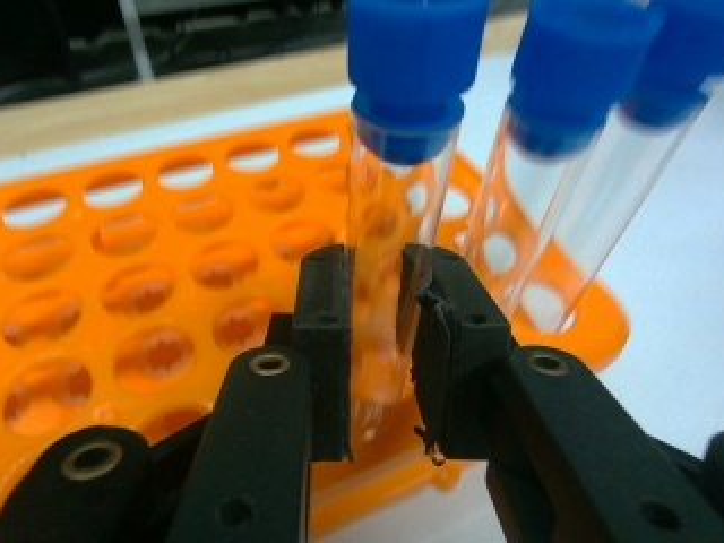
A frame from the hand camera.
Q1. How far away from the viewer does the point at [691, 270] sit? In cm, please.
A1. around 20.7 centimetres

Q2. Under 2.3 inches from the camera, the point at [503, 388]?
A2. no

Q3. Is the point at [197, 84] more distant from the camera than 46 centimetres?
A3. no

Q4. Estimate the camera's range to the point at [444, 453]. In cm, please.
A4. around 8.2 centimetres

